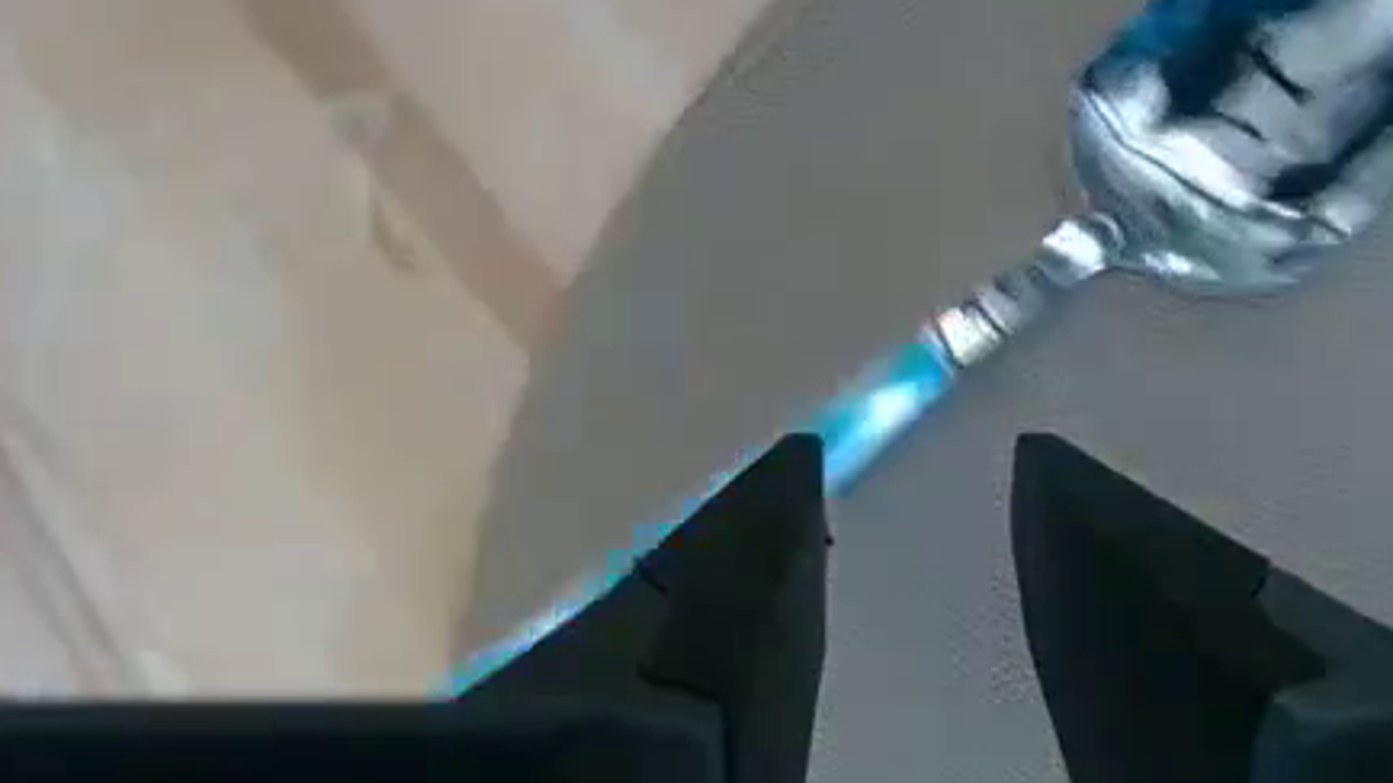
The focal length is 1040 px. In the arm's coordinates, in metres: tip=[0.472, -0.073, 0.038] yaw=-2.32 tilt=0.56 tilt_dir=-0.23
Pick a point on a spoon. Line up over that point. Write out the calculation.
Spoon: pixel (1263, 97)
Spot straight below the gripper: (1002, 467)
Error right in the image ≈ 0.038 m
Error up in the image ≈ 0.050 m
Image right, in the arm's axes = (cos(yaw), sin(yaw)) = (cos(-2.32), sin(-2.32)) = (-0.681, -0.732)
Image up, in the arm's axes = (-sin(yaw), cos(yaw)) = (0.732, -0.681)
Move = error right * image right + error up * image up = 0.038 * (-0.681, -0.732) + 0.050 * (0.732, -0.681) = (0.011, -0.062) m
New position = tip + move = (0.472, -0.073) + (0.011, -0.062) = (0.483, -0.135) m
Distance to move = sqrt(0.011^2 + (-0.062)^2) = 0.063 m
Lined up to begin with (within 0.02 m)? 0.063 >= 0.02, so no
